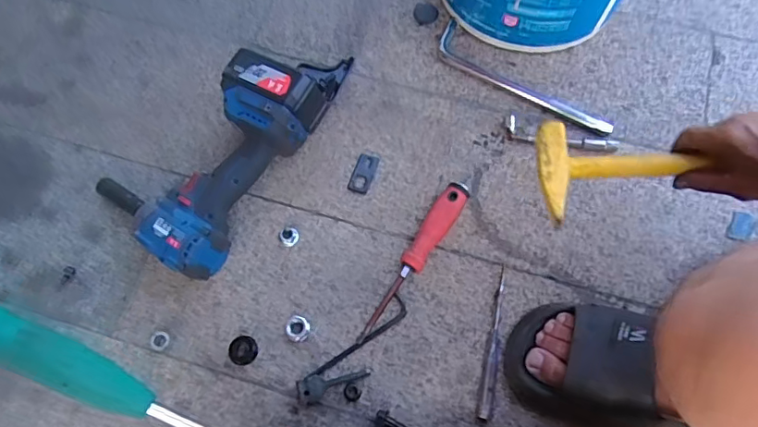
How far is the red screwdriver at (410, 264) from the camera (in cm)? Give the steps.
Opposite edges: (463, 184), (357, 342)
Actual size parallel to the image plane ~ 21.4 cm
Size in the image = sqrt((463 - 357)**2 + (342 - 184)**2) = 190 px
Focal length ~ 540 px
Depth = focal length * actual size / size in the image = 540 * 21.4 / 190 = 60.8 cm
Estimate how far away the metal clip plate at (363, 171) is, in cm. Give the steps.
Opposite edges: (371, 154), (356, 192)
Actual size parallel to the image plane ~ 5.1 cm
Size in the image = sqrt((371 - 356)**2 + (192 - 154)**2) = 41 px
Depth = focal length * actual size / size in the image = 540 * 5.1 / 41 = 67.2 cm
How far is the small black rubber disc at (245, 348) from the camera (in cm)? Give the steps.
Opposite edges: (243, 335), (243, 366)
Actual size parallel to the image plane ~ 3.3 cm
Size in the image = 366 - 335 = 31 px
Depth = focal length * actual size / size in the image = 540 * 3.3 / 31 = 57.5 cm
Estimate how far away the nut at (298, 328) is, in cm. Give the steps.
Opposite edges: (297, 315), (297, 342)
Actual size parallel to the image plane ~ 3.0 cm
Size in the image = 342 - 315 = 27 px
Depth = focal length * actual size / size in the image = 540 * 3.0 / 27 = 60.0 cm
